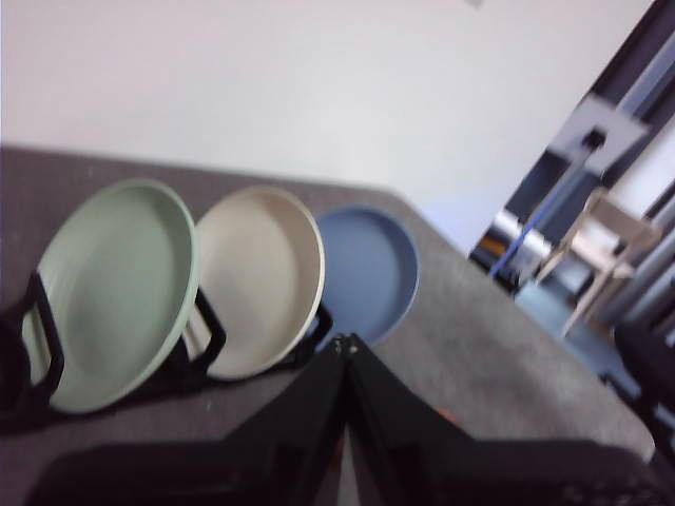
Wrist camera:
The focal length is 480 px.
What distance is the green plate at [112, 291] from the camera at?
[A] 43.2 centimeters [B] 88.8 centimeters
Answer:
[A] 43.2 centimeters
How far does the spot at [474, 197] lie from the point of view of this shot?
[A] 214.6 centimeters [B] 150.7 centimeters
Answer:
[B] 150.7 centimeters
Distance from camera to the spot at [526, 44]: does it exceed 260 centimeters?
[A] No [B] Yes
Answer:
[A] No
Tell me how far into the scene the spot at [342, 329] sits, measured from the camera.
[A] 144.7 centimeters [B] 229.3 centimeters [C] 91.3 centimeters [D] 57.6 centimeters
Answer:
[D] 57.6 centimeters
Report the depth value at the spot at [304, 66].
[A] 50.8 centimeters [B] 137.6 centimeters [C] 226.3 centimeters [D] 83.6 centimeters
Answer:
[D] 83.6 centimeters
